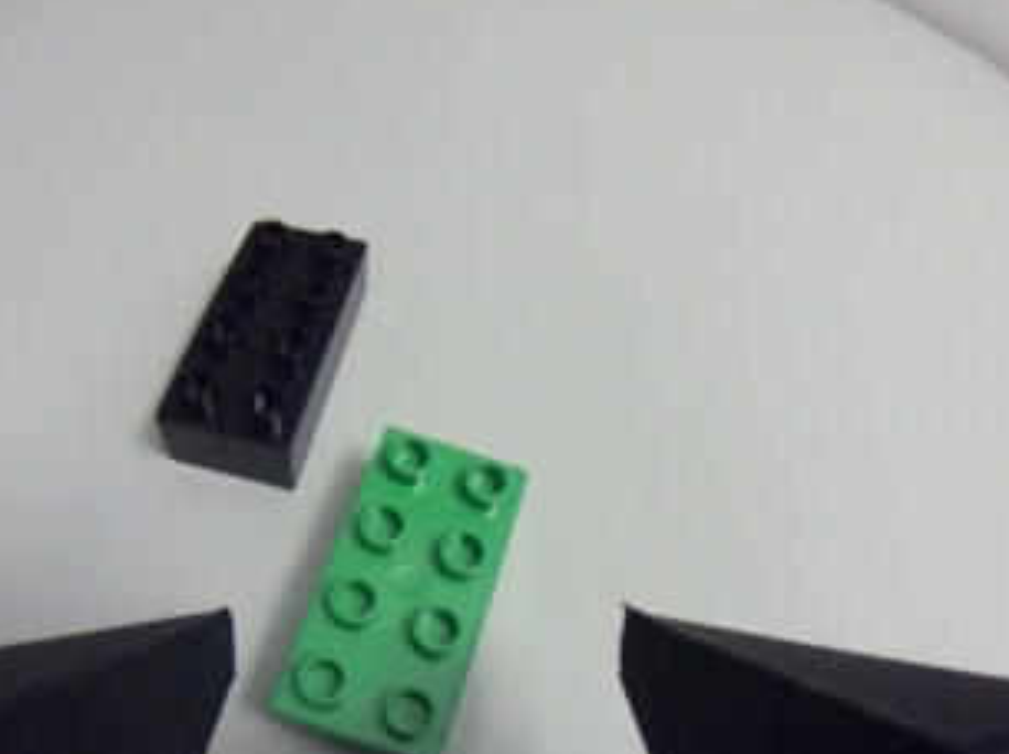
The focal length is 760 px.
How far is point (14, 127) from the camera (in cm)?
23.1
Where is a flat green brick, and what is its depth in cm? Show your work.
Position in the image: (405, 596)
Opposite edges: (324, 570), (484, 624)
Span in the image = sqrt((484 - 324)**2 + (624 - 570)**2) = 169 px
Actual span ~ 3.1 cm
Distance from the camera = focal length * actual span / span in the image = 760 * 3.1 / 169 = 13.9 cm
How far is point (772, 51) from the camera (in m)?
0.315
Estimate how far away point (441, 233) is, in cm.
21.5
